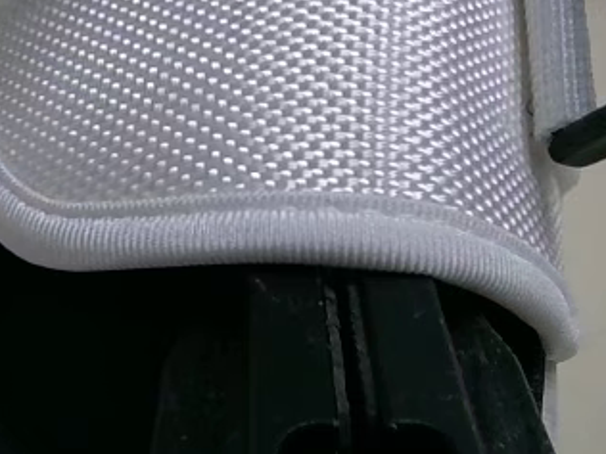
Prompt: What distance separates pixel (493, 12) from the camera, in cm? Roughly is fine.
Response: 10 centimeters

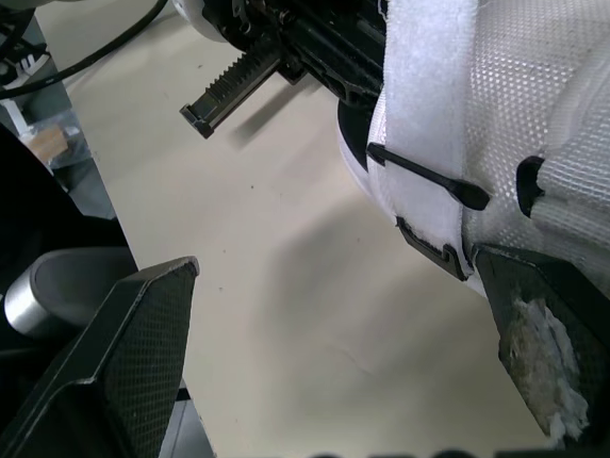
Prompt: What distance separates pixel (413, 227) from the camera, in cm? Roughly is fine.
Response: 12 centimeters

